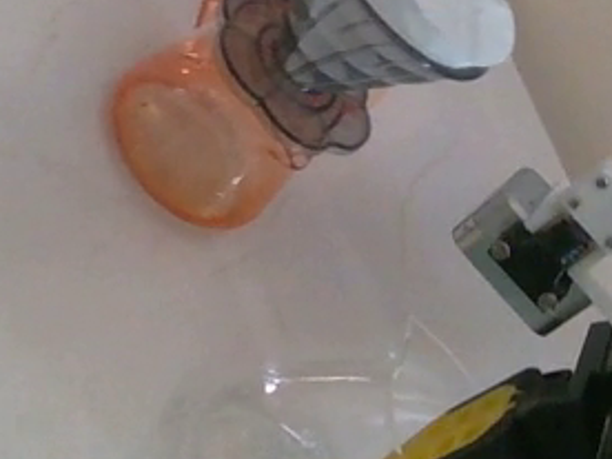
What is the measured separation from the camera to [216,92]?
401mm

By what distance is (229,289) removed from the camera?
1.488ft

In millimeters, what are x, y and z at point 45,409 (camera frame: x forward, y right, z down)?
(347, -105, 72)

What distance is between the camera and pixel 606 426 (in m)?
0.252

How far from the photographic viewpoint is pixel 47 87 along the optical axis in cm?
42.1

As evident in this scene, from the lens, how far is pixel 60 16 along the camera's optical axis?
1.474 ft

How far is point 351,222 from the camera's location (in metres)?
0.558

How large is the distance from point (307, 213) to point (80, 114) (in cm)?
15.8

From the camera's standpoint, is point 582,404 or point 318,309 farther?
point 318,309

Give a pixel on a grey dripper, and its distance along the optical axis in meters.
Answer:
(349, 16), 0.345 meters

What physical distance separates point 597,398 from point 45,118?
0.899ft

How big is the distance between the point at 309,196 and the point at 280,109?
15.4 centimetres

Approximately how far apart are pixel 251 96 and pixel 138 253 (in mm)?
98

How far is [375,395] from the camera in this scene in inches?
19.70

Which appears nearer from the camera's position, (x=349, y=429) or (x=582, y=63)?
(x=349, y=429)

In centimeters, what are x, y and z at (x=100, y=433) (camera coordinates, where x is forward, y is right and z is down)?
(36.1, -8.5, 8.4)

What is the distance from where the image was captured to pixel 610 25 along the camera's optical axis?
88.5 cm
